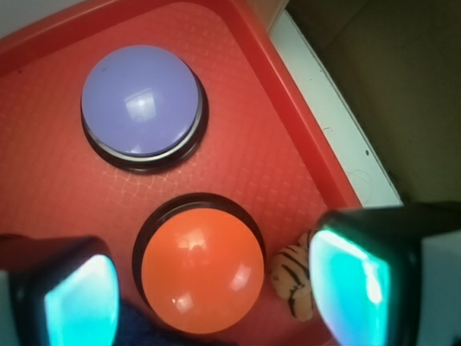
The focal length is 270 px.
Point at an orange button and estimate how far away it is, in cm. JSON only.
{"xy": [202, 269], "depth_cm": 14.5}
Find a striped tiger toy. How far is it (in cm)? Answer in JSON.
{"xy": [292, 281], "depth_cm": 16.3}
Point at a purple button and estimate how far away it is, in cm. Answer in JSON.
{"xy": [140, 103], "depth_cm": 15.5}
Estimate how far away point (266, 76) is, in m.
0.197
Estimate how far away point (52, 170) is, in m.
0.177
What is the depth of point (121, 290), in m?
0.170
